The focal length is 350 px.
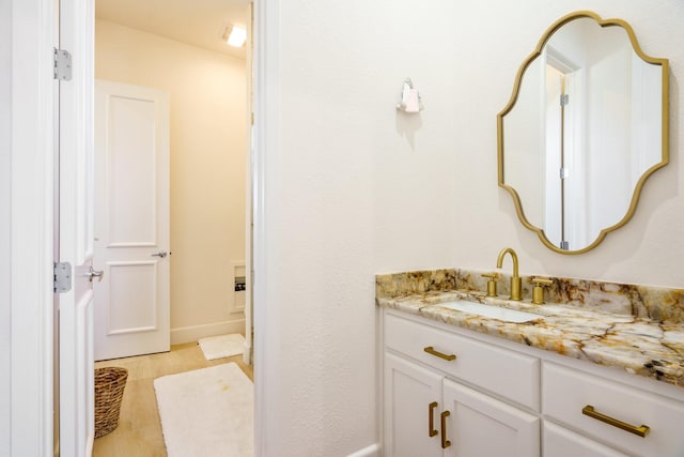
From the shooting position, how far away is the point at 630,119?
130 centimetres

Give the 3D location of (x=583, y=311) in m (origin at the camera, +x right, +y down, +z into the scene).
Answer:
(0.95, 0.33, 1.37)

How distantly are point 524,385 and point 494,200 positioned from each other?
0.97 meters

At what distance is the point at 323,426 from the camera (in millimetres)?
1487

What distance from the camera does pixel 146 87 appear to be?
317cm

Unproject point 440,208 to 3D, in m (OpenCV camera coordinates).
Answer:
(0.55, -0.11, 1.92)

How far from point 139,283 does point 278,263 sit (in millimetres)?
2269

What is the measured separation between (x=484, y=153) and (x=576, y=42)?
23.0 inches

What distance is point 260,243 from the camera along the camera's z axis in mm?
1403

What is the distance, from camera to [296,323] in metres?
1.44

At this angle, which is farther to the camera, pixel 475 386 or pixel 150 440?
pixel 150 440

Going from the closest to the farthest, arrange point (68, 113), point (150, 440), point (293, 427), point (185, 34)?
1. point (68, 113)
2. point (293, 427)
3. point (150, 440)
4. point (185, 34)

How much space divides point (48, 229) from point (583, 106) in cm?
200

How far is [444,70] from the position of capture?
1.92m

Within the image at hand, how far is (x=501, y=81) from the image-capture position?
175 cm

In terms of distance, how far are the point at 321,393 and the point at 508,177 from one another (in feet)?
4.39

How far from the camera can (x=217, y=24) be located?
308 cm

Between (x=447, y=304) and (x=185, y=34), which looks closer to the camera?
(x=447, y=304)

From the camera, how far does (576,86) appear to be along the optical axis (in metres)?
1.47

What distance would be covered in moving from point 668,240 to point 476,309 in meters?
0.74

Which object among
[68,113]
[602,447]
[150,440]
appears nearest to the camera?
[602,447]

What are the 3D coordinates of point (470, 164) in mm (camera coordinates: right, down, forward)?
(699, -348, 1886)

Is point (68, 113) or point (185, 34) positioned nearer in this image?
point (68, 113)
